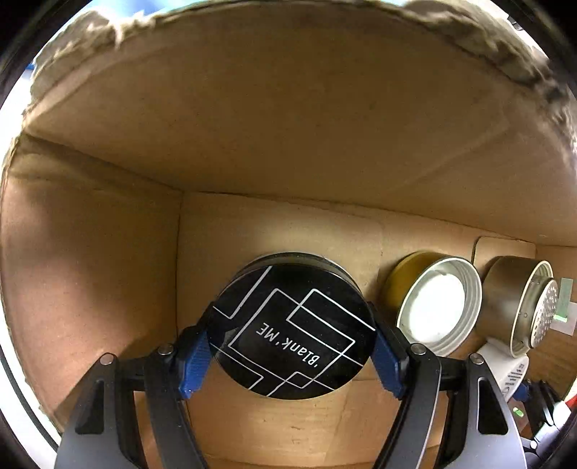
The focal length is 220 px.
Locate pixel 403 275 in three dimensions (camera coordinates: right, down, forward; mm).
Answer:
(62, 17, 108)

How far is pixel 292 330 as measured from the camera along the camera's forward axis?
0.092 metres

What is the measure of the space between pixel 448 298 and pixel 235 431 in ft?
0.629

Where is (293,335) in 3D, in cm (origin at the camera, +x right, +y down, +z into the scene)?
(0.2, 4.0, 9.2)

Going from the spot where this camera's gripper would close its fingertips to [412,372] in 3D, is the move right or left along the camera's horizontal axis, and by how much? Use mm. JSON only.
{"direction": "right", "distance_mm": 46}

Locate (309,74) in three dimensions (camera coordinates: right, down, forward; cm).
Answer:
(0.4, -3.3, 3.4)

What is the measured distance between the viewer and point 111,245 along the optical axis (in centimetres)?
7.3

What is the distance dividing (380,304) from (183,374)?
4.33 inches

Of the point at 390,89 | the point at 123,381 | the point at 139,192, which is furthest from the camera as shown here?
the point at 139,192

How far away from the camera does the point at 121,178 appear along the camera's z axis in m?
0.074

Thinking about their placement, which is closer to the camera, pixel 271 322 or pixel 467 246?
pixel 271 322

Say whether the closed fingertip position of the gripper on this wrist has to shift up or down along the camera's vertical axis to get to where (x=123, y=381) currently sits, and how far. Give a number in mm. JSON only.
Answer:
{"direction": "down", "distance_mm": 19}

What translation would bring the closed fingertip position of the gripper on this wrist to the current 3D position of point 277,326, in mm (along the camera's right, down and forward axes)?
(-5, 0, -39)

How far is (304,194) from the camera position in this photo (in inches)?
4.49

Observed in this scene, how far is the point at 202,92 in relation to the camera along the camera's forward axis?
39 mm

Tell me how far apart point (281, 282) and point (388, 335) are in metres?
0.053

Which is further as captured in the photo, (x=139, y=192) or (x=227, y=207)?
(x=227, y=207)

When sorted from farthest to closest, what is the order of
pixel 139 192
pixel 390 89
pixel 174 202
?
pixel 174 202
pixel 139 192
pixel 390 89

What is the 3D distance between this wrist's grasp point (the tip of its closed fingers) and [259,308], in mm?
42

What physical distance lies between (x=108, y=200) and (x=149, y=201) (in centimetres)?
3.0

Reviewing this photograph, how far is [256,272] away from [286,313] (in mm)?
21

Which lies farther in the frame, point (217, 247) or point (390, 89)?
point (217, 247)

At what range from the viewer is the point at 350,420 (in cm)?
13.4

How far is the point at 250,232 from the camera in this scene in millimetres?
124

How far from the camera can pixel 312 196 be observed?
0.380 feet

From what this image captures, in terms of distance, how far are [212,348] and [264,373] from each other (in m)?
0.028

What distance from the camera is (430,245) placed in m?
0.122
